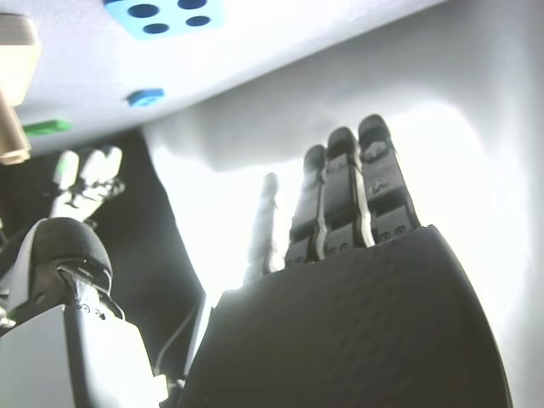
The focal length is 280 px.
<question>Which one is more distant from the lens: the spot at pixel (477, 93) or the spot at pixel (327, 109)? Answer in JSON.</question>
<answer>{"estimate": "spot at pixel (327, 109)"}</answer>
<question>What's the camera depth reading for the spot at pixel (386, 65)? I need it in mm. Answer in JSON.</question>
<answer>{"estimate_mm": 263}</answer>
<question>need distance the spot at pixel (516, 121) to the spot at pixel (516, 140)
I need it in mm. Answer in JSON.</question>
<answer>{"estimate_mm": 17}</answer>
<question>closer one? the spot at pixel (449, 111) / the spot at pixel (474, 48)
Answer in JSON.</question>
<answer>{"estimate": "spot at pixel (474, 48)"}</answer>
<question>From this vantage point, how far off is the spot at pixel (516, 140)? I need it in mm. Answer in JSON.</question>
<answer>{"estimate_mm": 230}</answer>
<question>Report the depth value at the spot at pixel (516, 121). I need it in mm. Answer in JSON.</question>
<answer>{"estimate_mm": 223}</answer>
